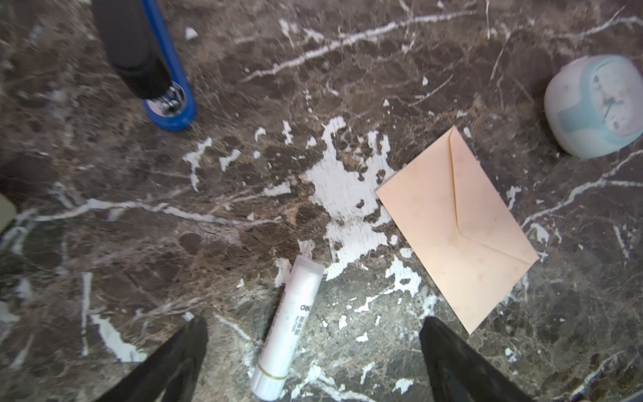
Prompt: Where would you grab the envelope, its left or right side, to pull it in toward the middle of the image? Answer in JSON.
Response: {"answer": "left"}

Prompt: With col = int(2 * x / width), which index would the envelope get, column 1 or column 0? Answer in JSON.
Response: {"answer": "column 1"}

